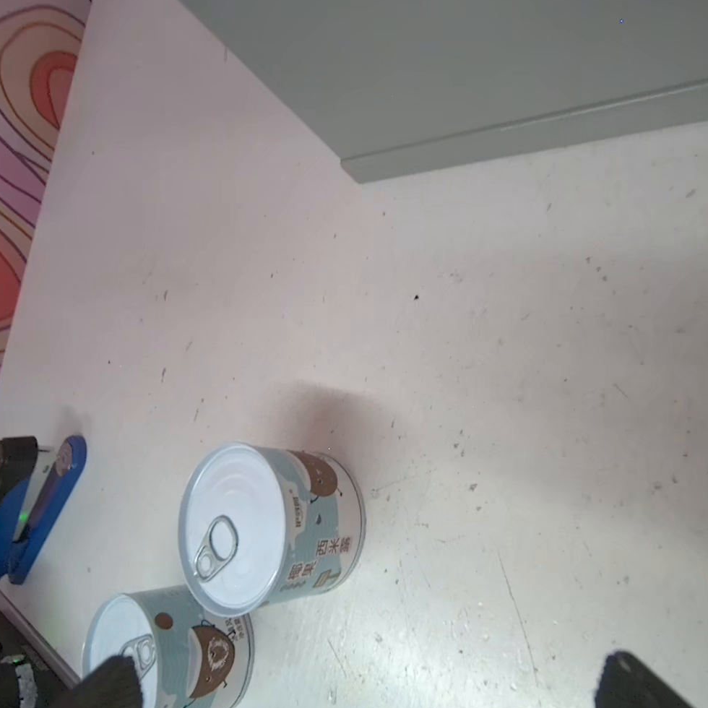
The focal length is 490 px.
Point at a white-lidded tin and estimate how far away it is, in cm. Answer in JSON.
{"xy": [274, 506], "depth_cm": 21.7}
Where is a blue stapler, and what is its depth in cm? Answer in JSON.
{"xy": [32, 475], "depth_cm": 41.3}
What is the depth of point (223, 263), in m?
0.364
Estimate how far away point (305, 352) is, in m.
0.303
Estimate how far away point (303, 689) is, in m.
0.266
